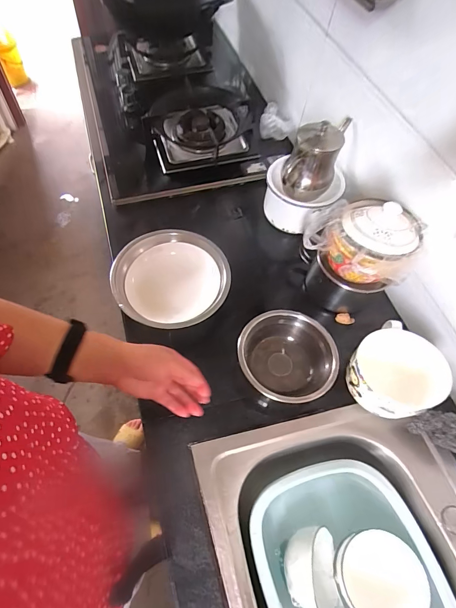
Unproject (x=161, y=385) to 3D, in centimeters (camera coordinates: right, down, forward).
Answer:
(-9.7, 11.5, 44.5)

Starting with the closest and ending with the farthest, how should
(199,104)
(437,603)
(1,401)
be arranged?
(1,401) < (437,603) < (199,104)

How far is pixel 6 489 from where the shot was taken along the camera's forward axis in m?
0.17

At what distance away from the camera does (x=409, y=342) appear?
1.807 feet

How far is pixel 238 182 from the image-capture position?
0.80 m

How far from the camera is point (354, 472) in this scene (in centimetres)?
52.9

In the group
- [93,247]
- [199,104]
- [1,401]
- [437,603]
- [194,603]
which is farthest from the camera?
[93,247]

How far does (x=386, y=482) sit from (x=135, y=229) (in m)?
0.68

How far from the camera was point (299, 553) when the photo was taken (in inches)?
18.49

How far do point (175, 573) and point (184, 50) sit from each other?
3.964 feet

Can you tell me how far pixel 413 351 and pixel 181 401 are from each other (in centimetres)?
37.0

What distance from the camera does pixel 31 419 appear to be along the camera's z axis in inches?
8.91

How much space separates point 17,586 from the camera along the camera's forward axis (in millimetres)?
152

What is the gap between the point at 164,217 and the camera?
75.8cm

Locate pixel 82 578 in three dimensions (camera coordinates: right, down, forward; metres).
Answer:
(-0.109, 0.204, 0.214)

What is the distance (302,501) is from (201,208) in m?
0.62

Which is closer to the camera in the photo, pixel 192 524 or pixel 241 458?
pixel 192 524

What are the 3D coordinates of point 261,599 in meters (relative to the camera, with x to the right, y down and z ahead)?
(0.045, 0.416, 0.434)

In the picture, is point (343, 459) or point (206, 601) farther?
point (343, 459)

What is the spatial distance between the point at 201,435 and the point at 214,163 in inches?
24.27

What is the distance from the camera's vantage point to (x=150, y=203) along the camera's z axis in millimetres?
752

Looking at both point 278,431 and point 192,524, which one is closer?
point 192,524

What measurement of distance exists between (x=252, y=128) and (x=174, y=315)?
0.55 meters
